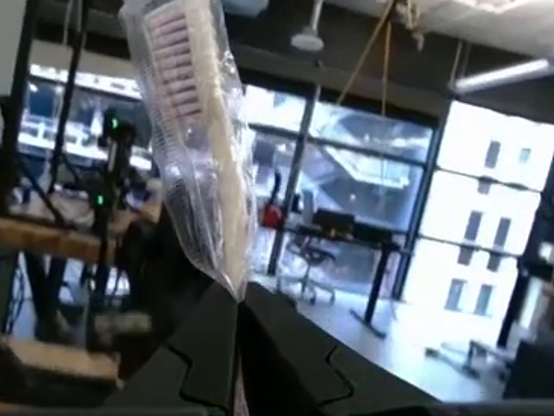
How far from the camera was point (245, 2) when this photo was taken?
4127 millimetres

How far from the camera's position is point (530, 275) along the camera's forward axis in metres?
3.937

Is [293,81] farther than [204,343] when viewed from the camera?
Yes

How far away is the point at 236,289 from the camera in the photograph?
99 mm

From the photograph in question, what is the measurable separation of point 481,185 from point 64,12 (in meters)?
3.965

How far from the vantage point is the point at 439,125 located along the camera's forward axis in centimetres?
485.2

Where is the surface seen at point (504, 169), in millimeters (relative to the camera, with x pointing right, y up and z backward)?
(2083, 355, -4990)

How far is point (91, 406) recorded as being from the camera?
1.805ft

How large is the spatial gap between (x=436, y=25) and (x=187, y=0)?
15.940 feet

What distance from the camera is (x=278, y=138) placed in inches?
183.39

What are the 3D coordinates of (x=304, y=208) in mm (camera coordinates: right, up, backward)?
(226, -8, -4556)

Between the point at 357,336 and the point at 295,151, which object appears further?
the point at 295,151

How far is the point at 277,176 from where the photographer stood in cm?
469.0

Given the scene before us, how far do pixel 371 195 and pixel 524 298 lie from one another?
1496mm

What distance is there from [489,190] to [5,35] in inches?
171.09

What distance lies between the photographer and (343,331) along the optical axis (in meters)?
3.892

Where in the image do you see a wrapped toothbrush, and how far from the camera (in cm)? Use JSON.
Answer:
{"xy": [193, 114], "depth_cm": 10.8}

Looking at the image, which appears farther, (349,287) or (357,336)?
(349,287)
